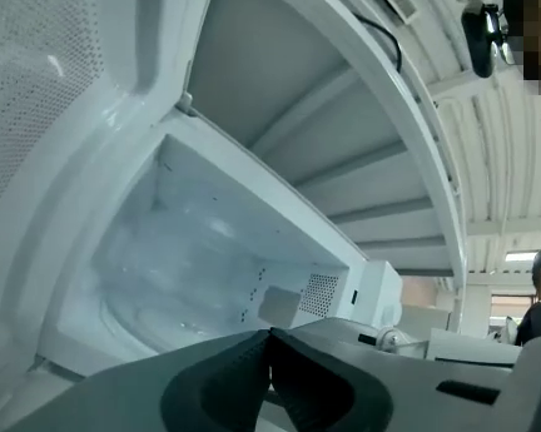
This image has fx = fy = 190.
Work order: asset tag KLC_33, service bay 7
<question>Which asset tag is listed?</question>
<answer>KLC_33</answer>
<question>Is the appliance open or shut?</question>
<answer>It is open.</answer>
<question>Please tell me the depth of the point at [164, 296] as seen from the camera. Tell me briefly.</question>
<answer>Somewhere near 32.5 centimetres.</answer>
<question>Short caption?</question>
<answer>Gripper over an open white appliance</answer>
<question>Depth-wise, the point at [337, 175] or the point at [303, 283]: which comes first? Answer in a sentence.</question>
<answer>Pretty sure it's the point at [303, 283].</answer>
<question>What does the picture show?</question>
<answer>A wide-angle view past dark gripper fingers into the empty cavity of a white appliance, with a white ceiling and part of a person at the right edge.</answer>
